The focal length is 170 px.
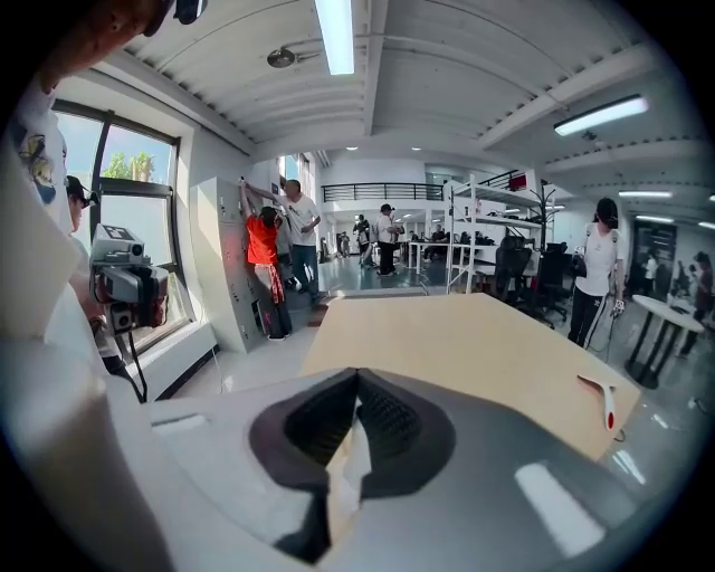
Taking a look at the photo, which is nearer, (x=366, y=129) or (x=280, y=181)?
(x=366, y=129)

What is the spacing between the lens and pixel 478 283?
2.070 metres

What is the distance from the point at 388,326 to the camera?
2.266 ft

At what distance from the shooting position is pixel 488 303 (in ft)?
2.710

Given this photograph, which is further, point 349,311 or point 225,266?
point 225,266

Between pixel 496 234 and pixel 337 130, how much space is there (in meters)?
5.347

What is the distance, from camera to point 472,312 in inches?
29.41

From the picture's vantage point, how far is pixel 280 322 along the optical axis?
1909 mm

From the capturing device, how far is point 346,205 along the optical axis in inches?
238.92

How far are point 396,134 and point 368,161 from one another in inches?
175.92

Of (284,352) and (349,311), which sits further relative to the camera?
(284,352)

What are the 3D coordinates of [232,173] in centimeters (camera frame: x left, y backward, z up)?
(178.6, -179.2, 157.0)

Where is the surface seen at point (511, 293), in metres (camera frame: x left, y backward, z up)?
(-1.873, -1.656, -0.109)

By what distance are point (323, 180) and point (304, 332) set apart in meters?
6.174

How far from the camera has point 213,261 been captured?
4.386 ft

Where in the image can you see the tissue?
(348, 475)

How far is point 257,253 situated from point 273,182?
90.98 inches

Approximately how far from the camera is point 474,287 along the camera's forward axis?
2279 mm
